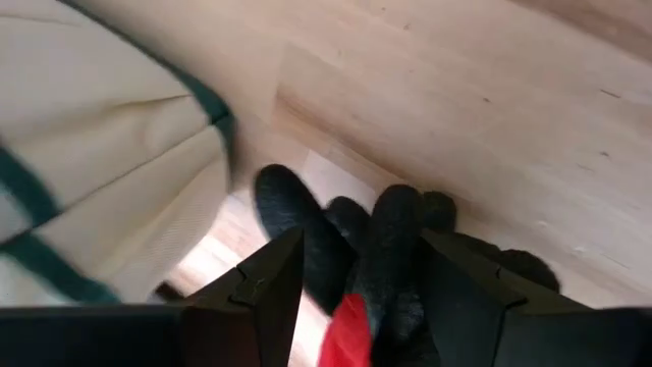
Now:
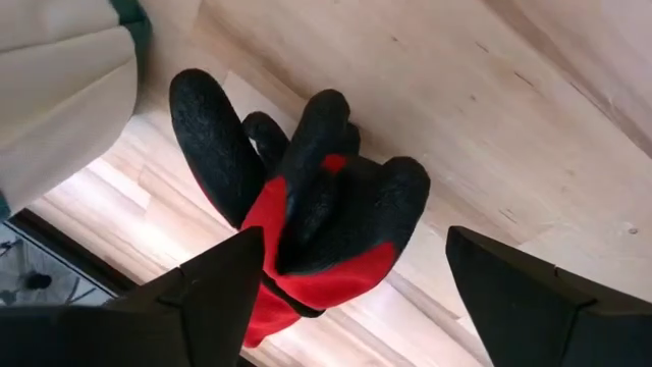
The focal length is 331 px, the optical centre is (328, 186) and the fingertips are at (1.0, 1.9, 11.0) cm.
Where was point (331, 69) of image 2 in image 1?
[414, 139]
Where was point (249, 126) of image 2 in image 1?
[331, 216]
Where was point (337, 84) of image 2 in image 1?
[423, 153]
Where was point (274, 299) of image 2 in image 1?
out of view
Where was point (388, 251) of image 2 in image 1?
out of view
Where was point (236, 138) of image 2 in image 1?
[321, 228]
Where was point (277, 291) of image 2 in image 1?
out of view
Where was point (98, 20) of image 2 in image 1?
[191, 128]
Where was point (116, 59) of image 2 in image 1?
[206, 158]
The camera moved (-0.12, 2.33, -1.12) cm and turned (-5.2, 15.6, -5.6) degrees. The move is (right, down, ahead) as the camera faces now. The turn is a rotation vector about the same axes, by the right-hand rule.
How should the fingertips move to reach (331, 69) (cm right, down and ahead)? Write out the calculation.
Match in image 1: (414, 139)
Lens distortion: small
Corrected for the turn = (414, 139) rotated by (5.2, -15.6, 5.6) degrees = (328, 114)
Parallax in y = 114 - 69 = 45 px
Pixels from centre = 114 - 186 = -72 px
Depth = (focal length × move down - pixels from centre × move ahead) / parallax = (331 × 2.33 - (-72) × (-1.12)) / 45 = (771.23 - 80.64) / 45 = 690.59 / 45 = 15.3 cm
Right of the camera = (x - centre x) × depth / focal length = (331 - 328) × 15.3 / 331 = 0.1 cm
Down from the camera = (y - centre y) × depth / focal length = (69 - 186) × 15.3 / 331 = -5.4 cm
Offset = (right, down, depth) - fingertips = (0.1, -5.4, 15.3) - (1.0, 1.9, 11.0) = (-0.9, -7.3, 4.3) cm
Between the fingers? no
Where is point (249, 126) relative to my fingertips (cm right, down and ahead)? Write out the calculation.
Match in image 1: (331, 216)
Lens distortion: small
Corrected for the turn = (331, 216) rotated by (5.2, -15.6, 5.6) degrees = (237, 182)
Parallax in y = 182 - 126 = 56 px
Pixels from centre = 182 - 186 = -4 px
Depth = (focal length × move down - pixels from centre × move ahead) / parallax = (331 × 2.33 - (-4) × (-1.12)) / 56 = (771.23 - 4.48) / 56 = 766.75 / 56 = 13.7 cm
Right of the camera = (x - centre x) × depth / focal length = (249 - 328) × 13.7 / 331 = -3.3 cm
Down from the camera = (y - centre y) × depth / focal length = (126 - 186) × 13.7 / 331 = -2.5 cm
Offset = (right, down, depth) - fingertips = (-3.3, -2.5, 13.7) - (1.0, 1.9, 11.0) = (-4.3, -4.4, 2.7) cm
Between the fingers? no
